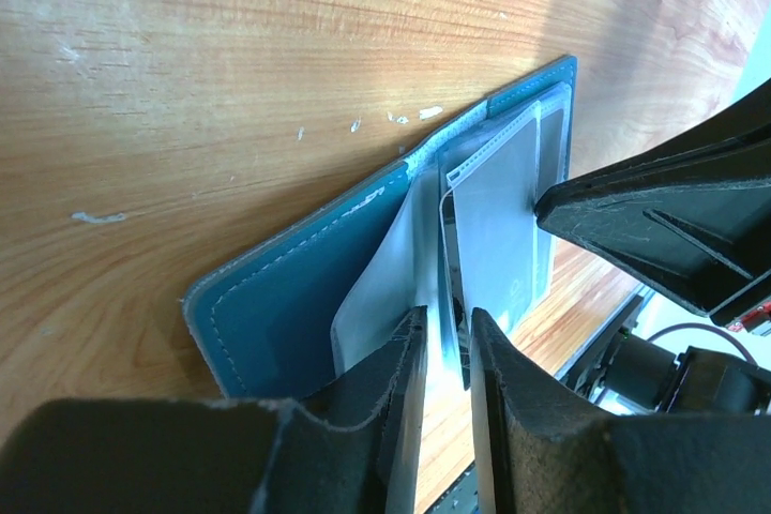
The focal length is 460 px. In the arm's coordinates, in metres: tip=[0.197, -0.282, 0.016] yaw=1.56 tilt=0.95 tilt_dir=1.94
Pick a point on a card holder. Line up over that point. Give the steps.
Card holder: at (271, 320)
Spot straight below the gripper: (446, 315)
Gap right in the picture ≈ -0.053 m
Gap up in the picture ≈ 0.029 m
Picture right, in the arm's axes = (cos(yaw), sin(yaw)) = (cos(1.56), sin(1.56)) = (0.011, 1.000)
Picture up, in the arm's axes = (-sin(yaw), cos(yaw)) = (-1.000, 0.011)
Move = gap right × picture right + gap up × picture up = -0.053 × (0.011, 1.000) + 0.029 × (-1.000, 0.011) = (-0.030, -0.053) m
Target = tip + move = (0.197, -0.282) + (-0.030, -0.053) = (0.167, -0.335) m
Length of the move = √((-0.030)² + (-0.053)²) = 0.061 m
Lined up to begin with (within 0.02 m)? 0.061 ≥ 0.02, so no
